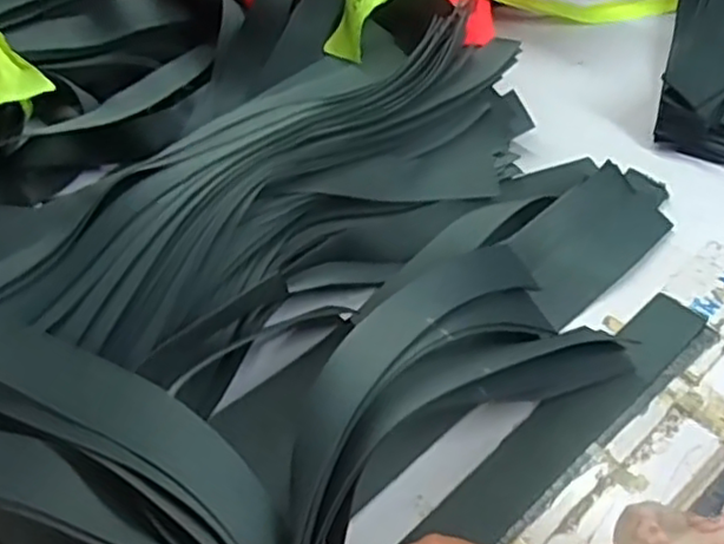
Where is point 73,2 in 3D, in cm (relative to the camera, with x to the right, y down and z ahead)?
(-26.7, -25.0, 66.2)

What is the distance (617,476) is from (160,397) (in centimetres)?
27.8

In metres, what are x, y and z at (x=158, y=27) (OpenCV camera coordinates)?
(-0.193, -0.232, 0.679)

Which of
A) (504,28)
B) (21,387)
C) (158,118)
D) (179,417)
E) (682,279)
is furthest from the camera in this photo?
(504,28)

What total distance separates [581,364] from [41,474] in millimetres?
333

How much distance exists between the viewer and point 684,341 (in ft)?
1.645

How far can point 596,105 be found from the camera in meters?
0.646

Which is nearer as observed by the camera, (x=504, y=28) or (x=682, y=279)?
(x=682, y=279)

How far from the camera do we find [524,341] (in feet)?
1.563

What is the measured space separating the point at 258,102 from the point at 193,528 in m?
0.355

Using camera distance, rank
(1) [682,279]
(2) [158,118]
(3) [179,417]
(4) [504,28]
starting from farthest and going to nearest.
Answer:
1. (4) [504,28]
2. (2) [158,118]
3. (1) [682,279]
4. (3) [179,417]

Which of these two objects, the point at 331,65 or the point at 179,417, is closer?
the point at 179,417

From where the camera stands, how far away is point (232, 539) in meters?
0.383

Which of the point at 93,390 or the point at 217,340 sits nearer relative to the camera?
the point at 93,390

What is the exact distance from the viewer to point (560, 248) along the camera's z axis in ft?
1.758

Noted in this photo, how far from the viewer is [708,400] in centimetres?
47.9

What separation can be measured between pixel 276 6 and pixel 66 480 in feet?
1.368

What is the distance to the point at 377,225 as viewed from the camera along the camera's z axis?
55.4 centimetres

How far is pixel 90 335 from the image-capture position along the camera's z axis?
484 millimetres

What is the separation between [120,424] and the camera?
0.420m

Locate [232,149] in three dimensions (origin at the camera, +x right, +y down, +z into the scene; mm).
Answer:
(-97, -93, 544)

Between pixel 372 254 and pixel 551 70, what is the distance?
0.268 metres
